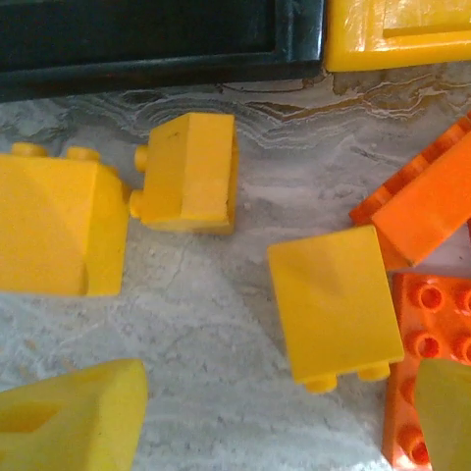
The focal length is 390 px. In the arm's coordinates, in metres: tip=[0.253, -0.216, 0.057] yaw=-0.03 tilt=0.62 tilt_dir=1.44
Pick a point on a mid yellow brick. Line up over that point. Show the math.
Mid yellow brick: pixel (336, 305)
Spot straight below the gripper: (272, 357)
Gap right in the picture ≈ 0.015 m
Gap up in the picture ≈ 0.017 m
Picture right, in the arm's axes = (cos(yaw), sin(yaw)) = (cos(-0.03), sin(-0.03)) = (1.000, -0.030)
Picture up, in the arm's axes = (-sin(yaw), cos(yaw)) = (0.030, 1.000)
Move = gap right × picture right + gap up × picture up = 0.015 × (1.000, -0.030) + 0.017 × (0.030, 1.000) = (0.016, 0.017) m
New position = tip + move = (0.253, -0.216) + (0.016, 0.017) = (0.269, -0.199) m
Length of the move = √(0.016² + 0.017²) = 0.023 m
Lined up before the move (within 0.02 m)? 0.023 ≥ 0.02, so no
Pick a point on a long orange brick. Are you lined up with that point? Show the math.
Long orange brick: pixel (461, 171)
Spot straight below the gripper: (272, 357)
Gap right in the picture ≈ 0.054 m
Gap up in the picture ≈ 0.057 m
Picture right, in the arm's axes = (cos(yaw), sin(yaw)) = (cos(-0.03), sin(-0.03)) = (1.000, -0.030)
Picture up, in the arm's axes = (-sin(yaw), cos(yaw)) = (0.030, 1.000)
Move = gap right × picture right + gap up × picture up = 0.054 × (1.000, -0.030) + 0.057 × (0.030, 1.000) = (0.056, 0.055) m
New position = tip + move = (0.253, -0.216) + (0.056, 0.055) = (0.309, -0.161) m
Length of the move = √(0.056² + 0.055²) = 0.078 m
Lined up (within 0.02 m)? 0.078 ≥ 0.02, so no
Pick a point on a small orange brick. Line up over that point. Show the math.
Small orange brick: pixel (438, 328)
Spot straight below the gripper: (272, 357)
Gap right in the picture ≈ 0.055 m
Gap up in the picture ≈ 0.010 m
Picture right, in the arm's axes = (cos(yaw), sin(yaw)) = (cos(-0.03), sin(-0.03)) = (1.000, -0.030)
Picture up, in the arm's axes = (-sin(yaw), cos(yaw)) = (0.030, 1.000)
Move = gap right × picture right + gap up × picture up = 0.055 × (1.000, -0.030) + 0.010 × (0.030, 1.000) = (0.055, 0.008) m
New position = tip + move = (0.253, -0.216) + (0.055, 0.008) = (0.308, -0.208) m
Length of the move = √(0.055² + 0.008²) = 0.056 m
Lined up before the move (within 0.02 m)? 0.056 ≥ 0.02, so no
